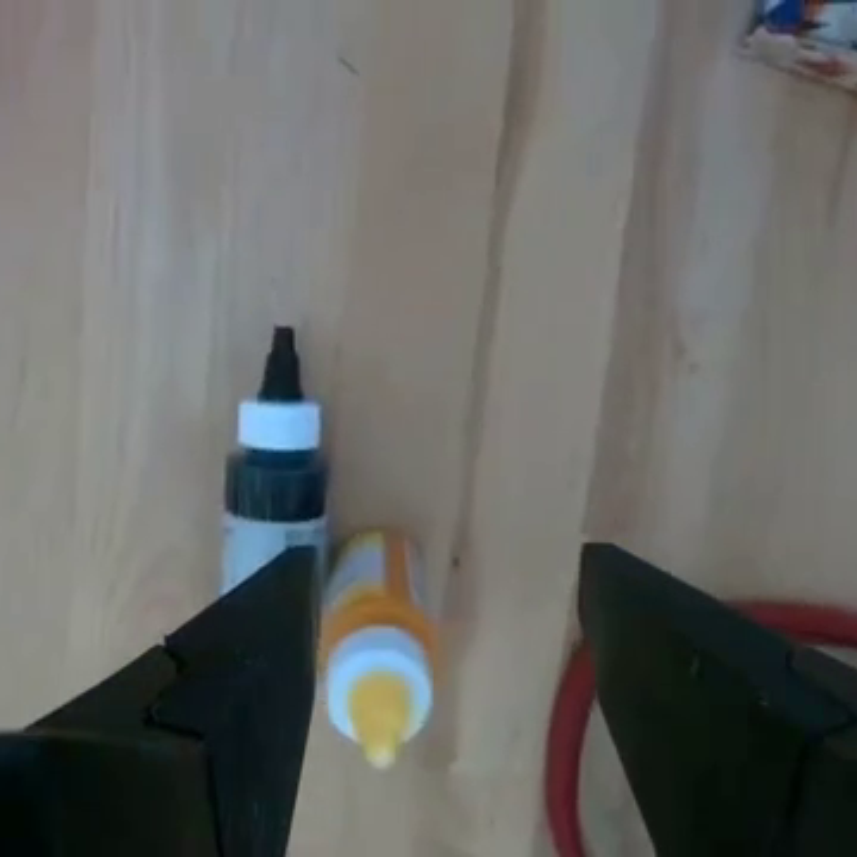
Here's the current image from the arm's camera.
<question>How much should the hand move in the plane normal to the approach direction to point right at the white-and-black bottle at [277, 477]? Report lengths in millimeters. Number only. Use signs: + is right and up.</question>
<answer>-42, -42</answer>
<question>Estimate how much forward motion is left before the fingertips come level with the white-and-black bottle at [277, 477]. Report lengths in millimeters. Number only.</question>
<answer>134</answer>
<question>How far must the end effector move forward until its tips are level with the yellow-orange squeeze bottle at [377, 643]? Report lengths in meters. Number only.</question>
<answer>0.069</answer>
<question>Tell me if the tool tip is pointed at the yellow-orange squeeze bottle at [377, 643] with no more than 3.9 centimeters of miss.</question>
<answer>No.</answer>
